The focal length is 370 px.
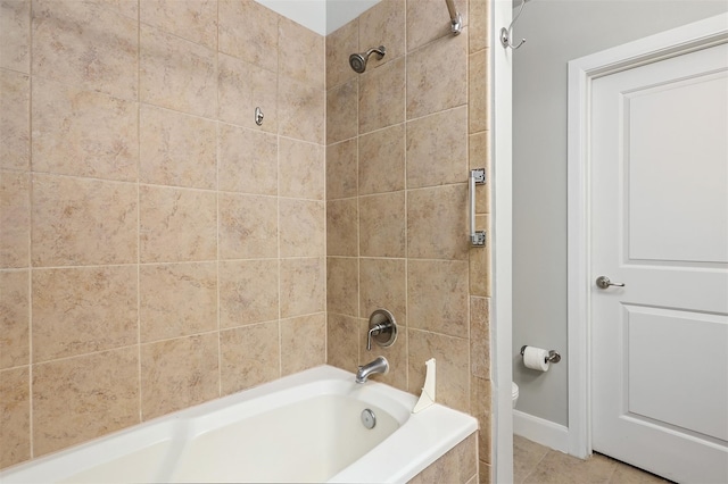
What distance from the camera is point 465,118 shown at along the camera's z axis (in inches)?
49.2

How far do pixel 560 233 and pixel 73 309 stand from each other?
82.5 inches

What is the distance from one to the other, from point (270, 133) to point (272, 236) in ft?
1.42

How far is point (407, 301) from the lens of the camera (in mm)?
1418

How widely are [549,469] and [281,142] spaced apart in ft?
6.66

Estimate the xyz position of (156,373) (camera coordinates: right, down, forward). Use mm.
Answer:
(-703, 445, 1245)

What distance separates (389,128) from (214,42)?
73cm

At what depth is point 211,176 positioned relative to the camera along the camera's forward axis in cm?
137

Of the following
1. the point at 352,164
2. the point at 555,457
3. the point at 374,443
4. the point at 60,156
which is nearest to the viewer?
the point at 60,156

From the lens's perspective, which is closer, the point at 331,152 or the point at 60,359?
the point at 60,359

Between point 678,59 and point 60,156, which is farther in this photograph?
point 678,59

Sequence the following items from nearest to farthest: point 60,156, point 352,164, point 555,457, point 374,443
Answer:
point 60,156 → point 374,443 → point 352,164 → point 555,457

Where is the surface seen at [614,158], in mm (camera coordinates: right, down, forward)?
(1241, -414, 1818)

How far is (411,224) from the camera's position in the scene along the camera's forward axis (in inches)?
55.2

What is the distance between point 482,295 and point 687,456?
4.61 ft

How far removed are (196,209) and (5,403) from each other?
0.74 metres

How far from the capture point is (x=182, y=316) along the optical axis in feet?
4.27

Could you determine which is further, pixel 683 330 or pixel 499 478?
pixel 683 330

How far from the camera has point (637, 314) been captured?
178cm

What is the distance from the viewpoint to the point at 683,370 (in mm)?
1661

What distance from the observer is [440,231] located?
1318 mm

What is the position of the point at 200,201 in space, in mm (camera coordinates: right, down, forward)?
(-597, -148, 1344)

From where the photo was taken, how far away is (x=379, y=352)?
59.8 inches
